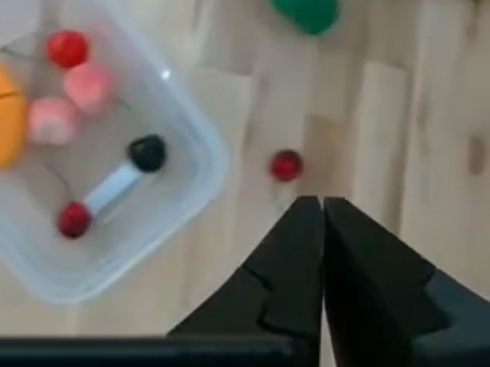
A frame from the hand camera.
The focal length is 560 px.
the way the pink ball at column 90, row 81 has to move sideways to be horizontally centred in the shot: right.
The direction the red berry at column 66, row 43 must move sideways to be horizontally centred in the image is right.
